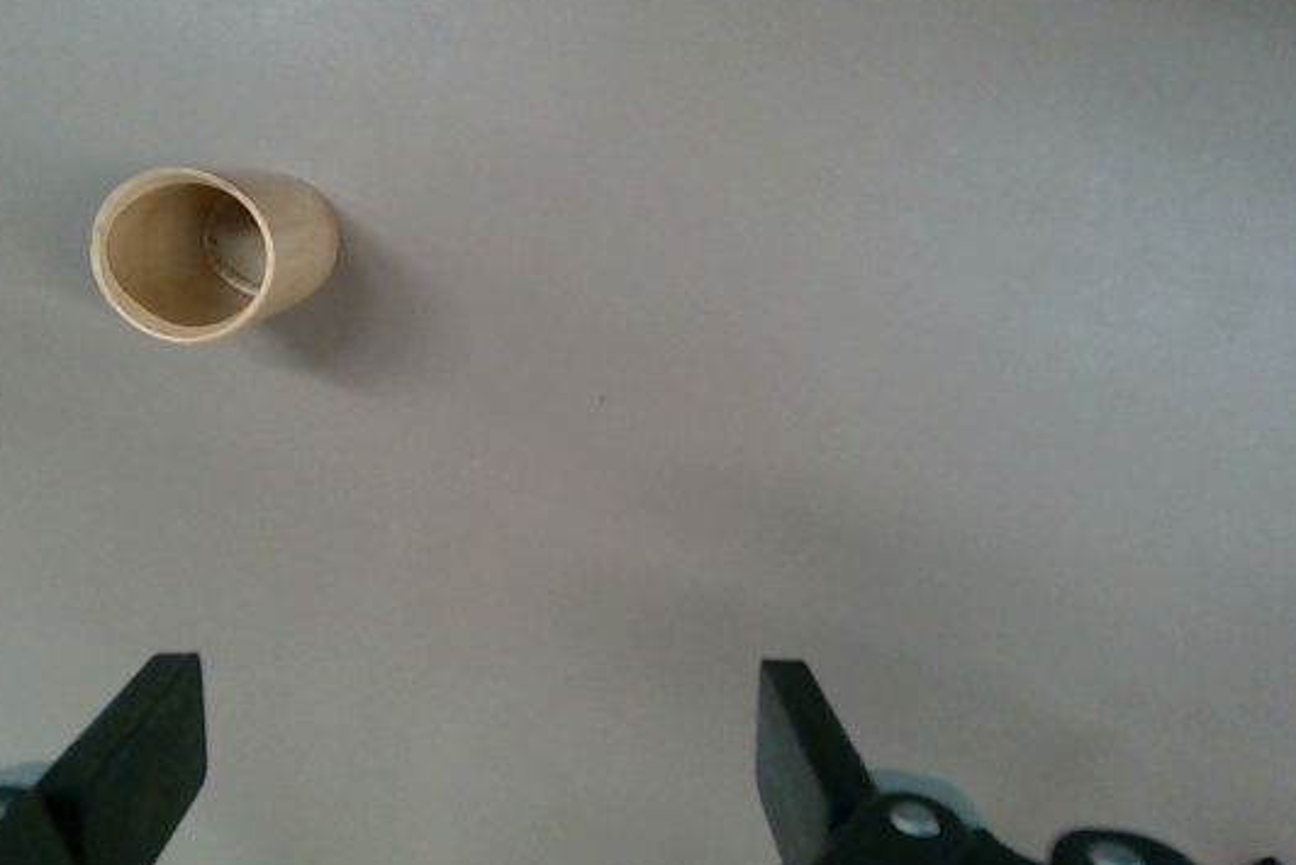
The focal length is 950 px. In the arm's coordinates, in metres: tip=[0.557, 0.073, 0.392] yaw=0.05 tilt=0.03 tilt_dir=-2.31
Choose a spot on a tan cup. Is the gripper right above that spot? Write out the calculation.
Tan cup: at (203, 254)
Spot straight below the gripper: (542, 347)
Error right in the image ≈ -0.197 m
Error up in the image ≈ 0.058 m
Image right, in the arm's axes = (cos(yaw), sin(yaw)) = (cos(0.05), sin(0.05)) = (0.999, 0.050)
Image up, in the arm's axes = (-sin(yaw), cos(yaw)) = (-0.050, 0.999)
Move = error right * image right + error up * image up = -0.197 * (0.999, 0.050) + 0.058 * (-0.050, 0.999) = (-0.200, 0.048) m
Goal = tip + move = (0.557, 0.073) + (-0.200, 0.048) = (0.357, 0.121) m
Distance to move = sqrt((-0.200)^2 + 0.048^2) = 0.206 m
Lined up (within 0.02 m)? 0.206 >= 0.02, so no
